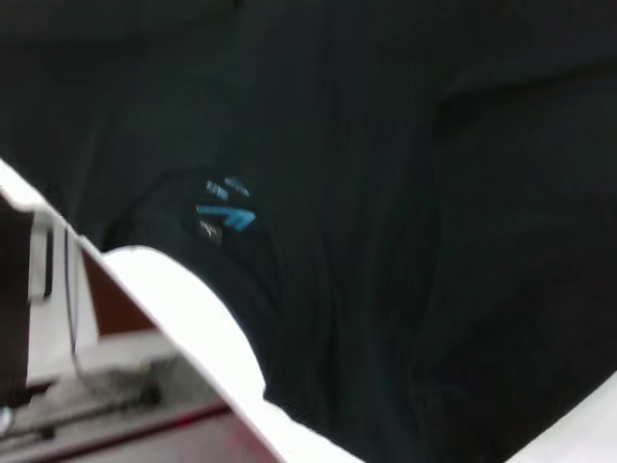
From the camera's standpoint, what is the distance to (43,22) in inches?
17.02

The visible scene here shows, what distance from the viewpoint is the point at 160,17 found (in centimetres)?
36.3

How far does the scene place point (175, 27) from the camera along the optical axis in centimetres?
35.4

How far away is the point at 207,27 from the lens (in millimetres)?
338

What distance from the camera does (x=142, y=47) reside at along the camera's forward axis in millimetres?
372

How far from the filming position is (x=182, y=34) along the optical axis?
1.150ft

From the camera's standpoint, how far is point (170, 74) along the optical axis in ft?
1.164

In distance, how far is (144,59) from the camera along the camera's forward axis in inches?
14.57
